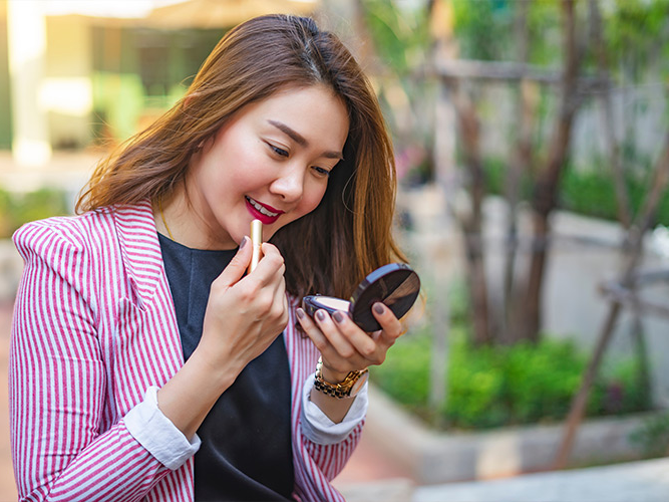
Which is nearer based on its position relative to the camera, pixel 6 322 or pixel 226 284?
pixel 226 284

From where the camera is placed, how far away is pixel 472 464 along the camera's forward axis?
139 inches

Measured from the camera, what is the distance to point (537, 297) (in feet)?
14.9

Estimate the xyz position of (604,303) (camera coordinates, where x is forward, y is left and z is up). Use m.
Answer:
(5.05, -1.73, -0.34)

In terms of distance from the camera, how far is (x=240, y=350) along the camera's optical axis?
1128 mm

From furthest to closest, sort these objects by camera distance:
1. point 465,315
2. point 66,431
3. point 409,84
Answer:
1. point 409,84
2. point 465,315
3. point 66,431

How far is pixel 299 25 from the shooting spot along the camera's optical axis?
1.33 metres

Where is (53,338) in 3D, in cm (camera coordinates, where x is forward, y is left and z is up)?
(112, 40, -12)

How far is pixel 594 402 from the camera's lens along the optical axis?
399 centimetres

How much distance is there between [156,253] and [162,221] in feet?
0.31

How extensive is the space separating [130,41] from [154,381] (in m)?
13.8

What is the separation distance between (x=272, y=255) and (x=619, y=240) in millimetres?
3962

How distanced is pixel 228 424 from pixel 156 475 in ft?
0.62

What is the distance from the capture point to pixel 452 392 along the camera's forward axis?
3.94 meters

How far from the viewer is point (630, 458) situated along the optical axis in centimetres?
367

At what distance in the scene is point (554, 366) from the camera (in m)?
4.30

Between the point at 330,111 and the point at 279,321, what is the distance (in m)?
0.34

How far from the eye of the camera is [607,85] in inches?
147

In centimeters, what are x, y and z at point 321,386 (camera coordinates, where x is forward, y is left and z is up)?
(134, 2, -23)

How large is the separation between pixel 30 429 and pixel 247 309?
34 centimetres

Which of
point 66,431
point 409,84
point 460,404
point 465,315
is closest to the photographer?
point 66,431

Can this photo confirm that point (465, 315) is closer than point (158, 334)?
No
